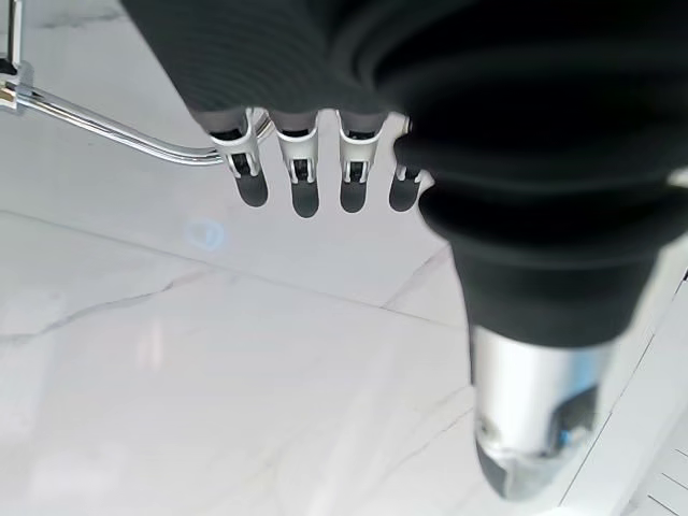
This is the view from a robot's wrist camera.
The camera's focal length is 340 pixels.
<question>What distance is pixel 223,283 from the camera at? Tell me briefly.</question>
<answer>About 50.7 cm from the camera.</answer>
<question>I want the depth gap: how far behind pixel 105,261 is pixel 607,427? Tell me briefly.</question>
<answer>by 73.7 cm</answer>
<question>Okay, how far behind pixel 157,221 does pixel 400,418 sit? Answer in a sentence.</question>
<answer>Pixel 400,418 is 41.7 cm farther back.</answer>
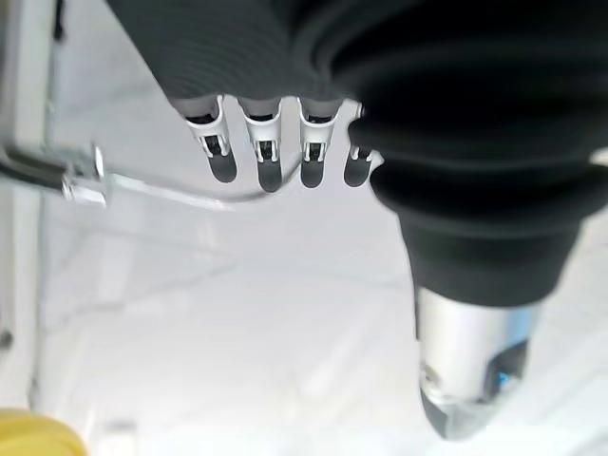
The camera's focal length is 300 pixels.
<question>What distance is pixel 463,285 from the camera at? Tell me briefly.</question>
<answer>About 6.6 cm from the camera.</answer>
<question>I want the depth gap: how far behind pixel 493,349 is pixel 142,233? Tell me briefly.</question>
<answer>by 37.8 cm</answer>
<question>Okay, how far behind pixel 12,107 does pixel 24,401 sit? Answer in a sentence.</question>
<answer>Pixel 24,401 is 24.1 cm farther back.</answer>
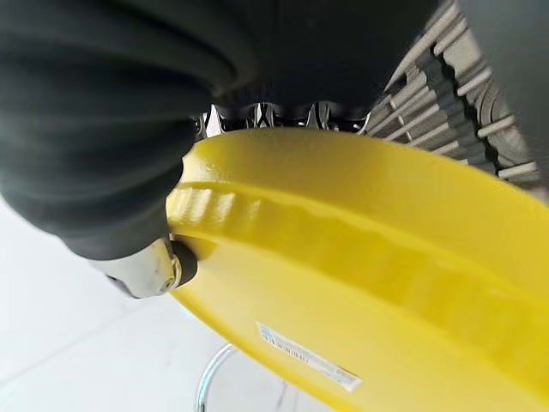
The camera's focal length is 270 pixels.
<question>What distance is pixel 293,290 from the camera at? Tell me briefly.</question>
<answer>About 10.0 cm from the camera.</answer>
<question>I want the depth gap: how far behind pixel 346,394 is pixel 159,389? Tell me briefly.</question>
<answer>by 31.0 cm</answer>
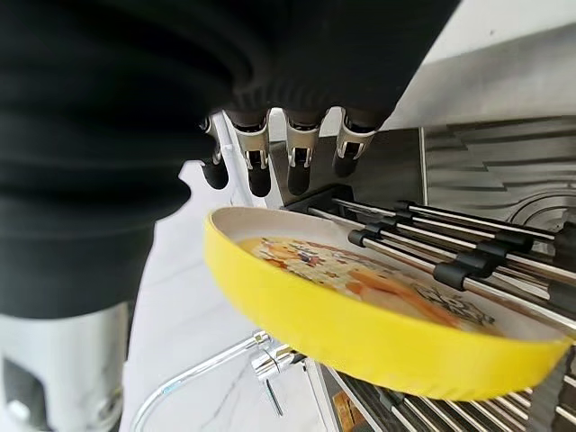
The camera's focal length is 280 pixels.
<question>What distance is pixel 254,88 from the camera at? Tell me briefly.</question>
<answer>About 6.7 cm from the camera.</answer>
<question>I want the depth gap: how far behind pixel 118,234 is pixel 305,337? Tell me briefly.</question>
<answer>by 4.6 cm</answer>
